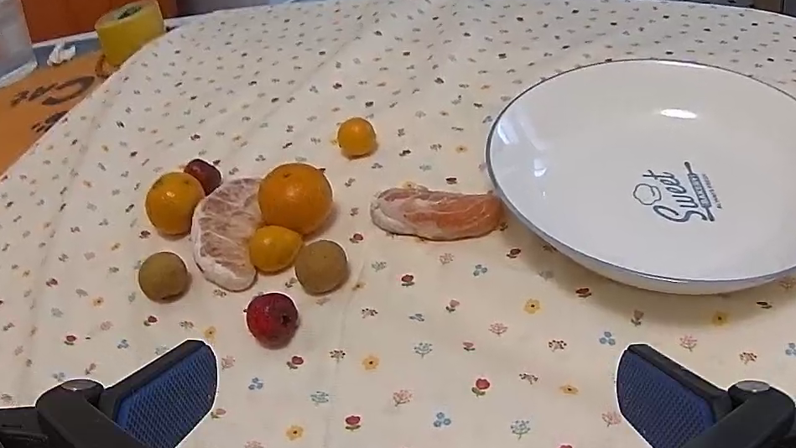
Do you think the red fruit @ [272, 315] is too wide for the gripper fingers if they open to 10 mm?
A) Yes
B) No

A

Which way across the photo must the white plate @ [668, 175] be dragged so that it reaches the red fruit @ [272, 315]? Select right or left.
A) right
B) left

B

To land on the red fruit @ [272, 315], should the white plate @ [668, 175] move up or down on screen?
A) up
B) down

B

